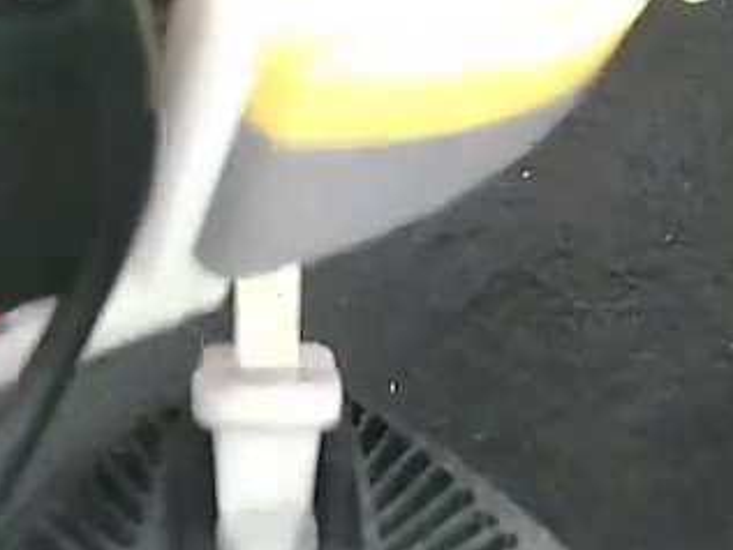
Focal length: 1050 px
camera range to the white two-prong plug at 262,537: 12.0 cm
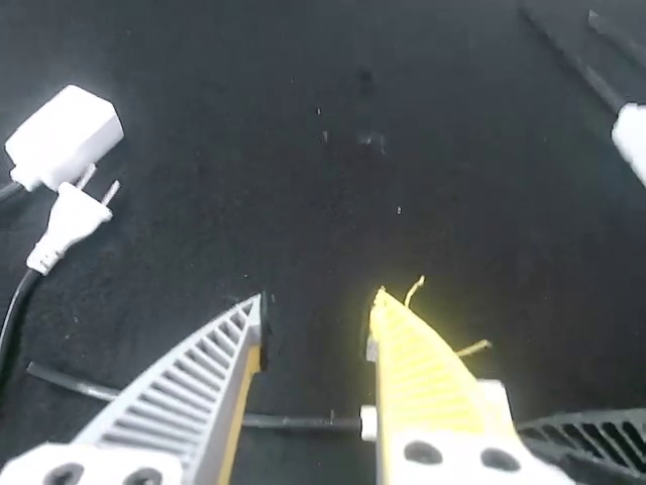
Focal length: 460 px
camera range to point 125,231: 22.1 cm
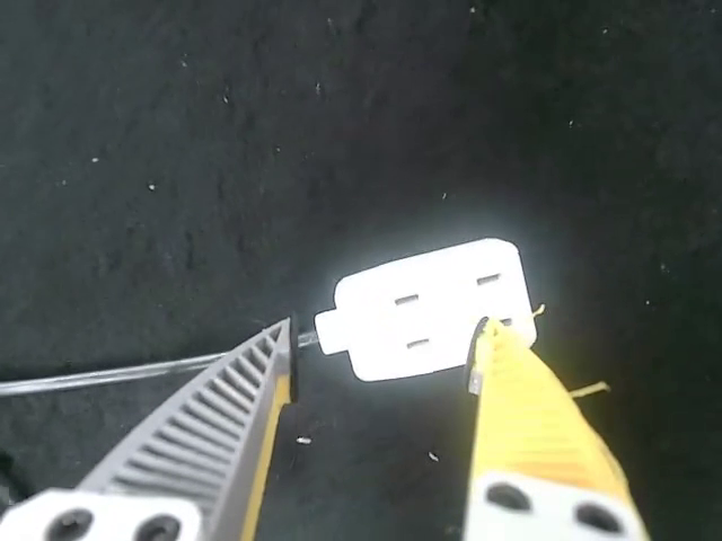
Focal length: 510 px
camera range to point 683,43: 14.7 cm
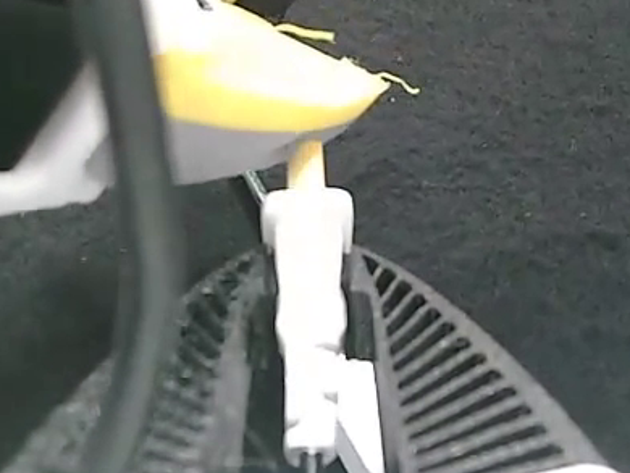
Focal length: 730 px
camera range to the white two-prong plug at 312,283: 12.0 cm
